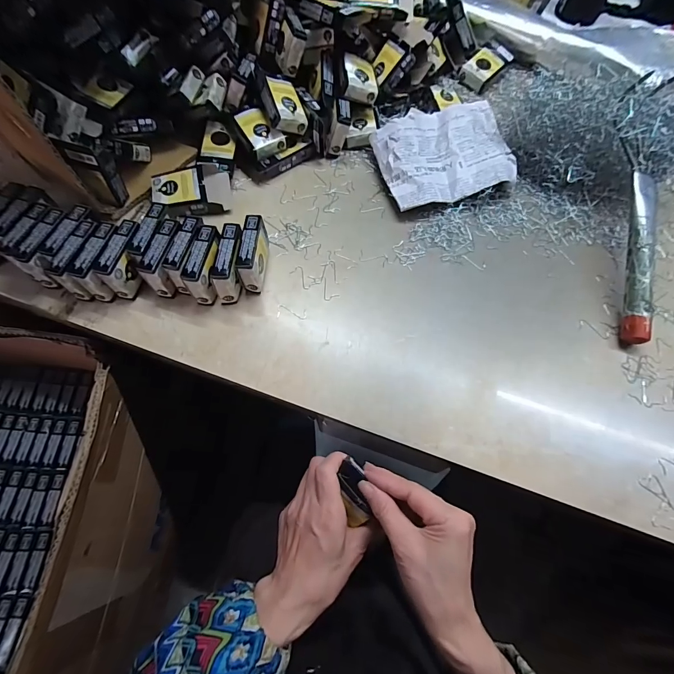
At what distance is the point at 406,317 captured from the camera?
422 mm

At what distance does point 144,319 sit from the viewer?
0.40 m

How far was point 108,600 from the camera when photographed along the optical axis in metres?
0.44

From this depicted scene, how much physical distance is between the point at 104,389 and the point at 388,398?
0.34 meters

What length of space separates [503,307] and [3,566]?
2.354 ft

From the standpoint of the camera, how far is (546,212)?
497 millimetres

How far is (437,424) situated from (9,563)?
1.881 ft

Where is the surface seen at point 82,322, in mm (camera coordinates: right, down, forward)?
(-291, -16, 397)

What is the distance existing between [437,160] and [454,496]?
0.81 metres

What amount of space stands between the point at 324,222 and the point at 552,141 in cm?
32.9

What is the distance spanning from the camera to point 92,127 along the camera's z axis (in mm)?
436

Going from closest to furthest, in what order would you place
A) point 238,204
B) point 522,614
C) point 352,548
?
point 352,548 < point 238,204 < point 522,614

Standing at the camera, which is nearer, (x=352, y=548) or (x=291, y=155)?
(x=352, y=548)

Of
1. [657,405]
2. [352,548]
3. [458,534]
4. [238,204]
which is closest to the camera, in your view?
[458,534]

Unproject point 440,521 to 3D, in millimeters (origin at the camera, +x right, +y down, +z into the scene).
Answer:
(80, 143, 268)

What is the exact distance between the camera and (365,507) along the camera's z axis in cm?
31.2

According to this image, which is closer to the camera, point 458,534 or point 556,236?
point 458,534

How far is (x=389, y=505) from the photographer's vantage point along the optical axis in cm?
29.0

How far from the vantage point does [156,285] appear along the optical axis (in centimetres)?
39.0

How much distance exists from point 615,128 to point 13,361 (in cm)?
89.3

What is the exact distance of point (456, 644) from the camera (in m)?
0.25

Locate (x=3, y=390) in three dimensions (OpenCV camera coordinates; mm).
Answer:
(-513, 83, 528)
